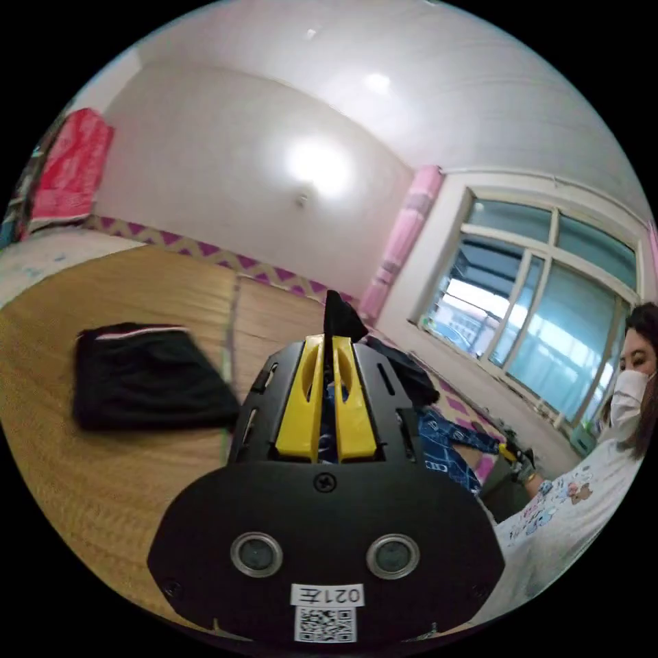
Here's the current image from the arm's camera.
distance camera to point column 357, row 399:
80mm.
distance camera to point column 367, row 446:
62mm.
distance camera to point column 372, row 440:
64mm.
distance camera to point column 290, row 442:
63mm.
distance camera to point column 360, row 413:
74mm.
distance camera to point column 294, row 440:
64mm.
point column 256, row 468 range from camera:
48mm.
